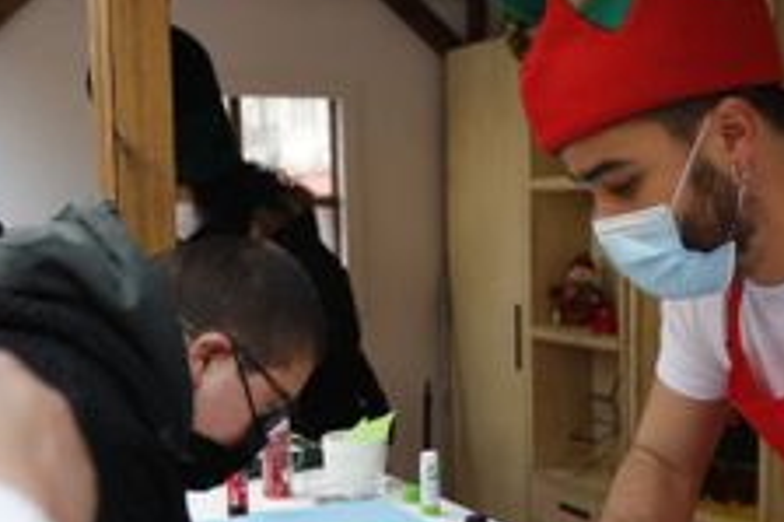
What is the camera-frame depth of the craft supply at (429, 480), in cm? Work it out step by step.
Opposite edges: (429, 448), (429, 513)
True size across the view: about 11.6 cm
Apparent size = 513 - 448 = 65 px
Focal length: about 1310 px
Depth = focal length * true size / apparent size = 1310 * 11.6 / 65 = 233.8 cm
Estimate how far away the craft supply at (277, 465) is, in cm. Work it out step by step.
Opposite edges: (276, 425), (278, 500)
True size across the view: about 14.0 cm
Apparent size = sqrt((278 - 276)^2 + (500 - 425)^2) = 75 px
Depth = focal length * true size / apparent size = 1310 * 14.0 / 75 = 244.5 cm
